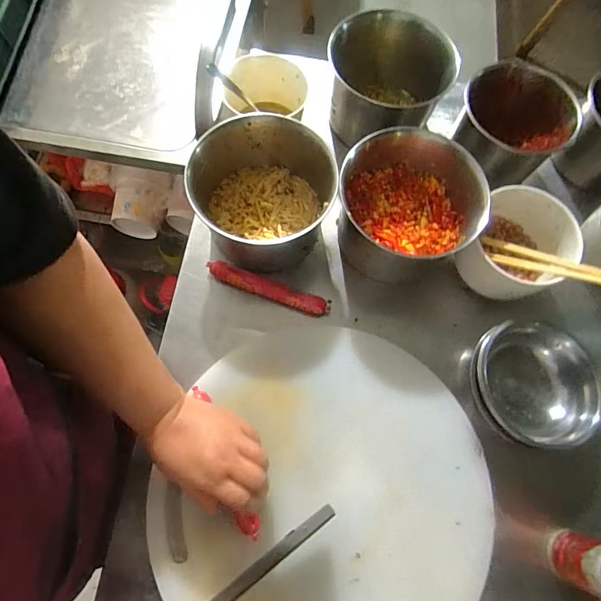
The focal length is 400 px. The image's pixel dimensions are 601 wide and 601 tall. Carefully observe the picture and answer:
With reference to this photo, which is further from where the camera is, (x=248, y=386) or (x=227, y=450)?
(x=248, y=386)

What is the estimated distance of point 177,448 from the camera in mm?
384

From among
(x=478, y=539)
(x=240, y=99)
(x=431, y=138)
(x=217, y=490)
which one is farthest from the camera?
(x=240, y=99)

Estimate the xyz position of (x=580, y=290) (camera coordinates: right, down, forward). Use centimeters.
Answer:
(42.6, -1.5, 61.5)

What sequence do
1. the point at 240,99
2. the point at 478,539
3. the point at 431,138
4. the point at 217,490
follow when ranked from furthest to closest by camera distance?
the point at 240,99, the point at 431,138, the point at 478,539, the point at 217,490

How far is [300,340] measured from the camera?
0.537 m

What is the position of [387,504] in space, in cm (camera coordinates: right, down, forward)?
(10.1, 23.7, 47.0)

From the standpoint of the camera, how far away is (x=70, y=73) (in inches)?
30.37

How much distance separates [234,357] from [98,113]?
0.547 meters

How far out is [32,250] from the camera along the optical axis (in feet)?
0.965

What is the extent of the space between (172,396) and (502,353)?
405 mm

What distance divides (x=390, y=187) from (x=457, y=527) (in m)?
0.435

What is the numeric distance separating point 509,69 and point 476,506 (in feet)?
1.889

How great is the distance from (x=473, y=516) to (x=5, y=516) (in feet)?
1.515

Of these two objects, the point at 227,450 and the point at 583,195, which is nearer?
the point at 227,450

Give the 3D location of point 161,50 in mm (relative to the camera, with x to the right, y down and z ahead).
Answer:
(-278, -499, 806)

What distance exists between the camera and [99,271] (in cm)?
35.6

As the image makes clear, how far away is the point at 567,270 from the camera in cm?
48.3

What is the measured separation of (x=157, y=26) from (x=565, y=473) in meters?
1.070

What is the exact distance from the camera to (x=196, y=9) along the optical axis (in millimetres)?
869

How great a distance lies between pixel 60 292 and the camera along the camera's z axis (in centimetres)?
33.1

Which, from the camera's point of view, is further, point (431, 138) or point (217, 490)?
point (431, 138)

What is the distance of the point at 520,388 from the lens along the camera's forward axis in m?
0.514
